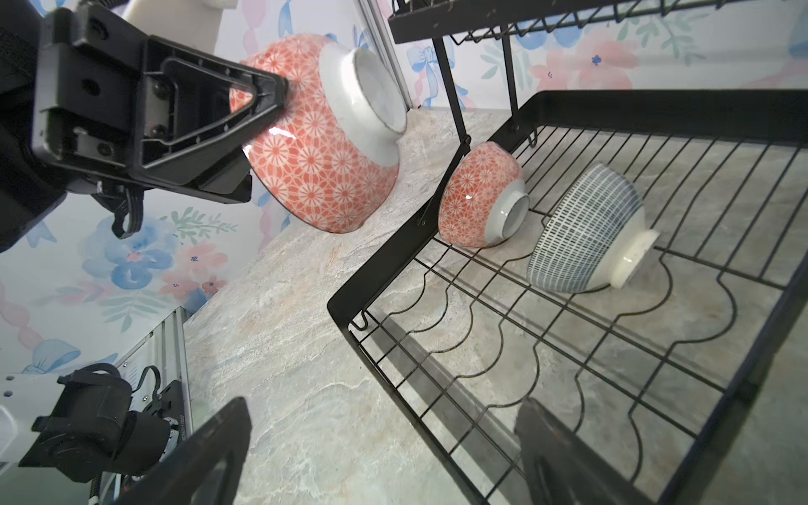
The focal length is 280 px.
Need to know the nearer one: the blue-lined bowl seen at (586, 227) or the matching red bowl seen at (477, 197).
The blue-lined bowl.
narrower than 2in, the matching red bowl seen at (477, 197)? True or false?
False.
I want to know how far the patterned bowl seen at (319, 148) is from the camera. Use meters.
0.141m.
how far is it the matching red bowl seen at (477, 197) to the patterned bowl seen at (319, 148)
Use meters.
0.188m.
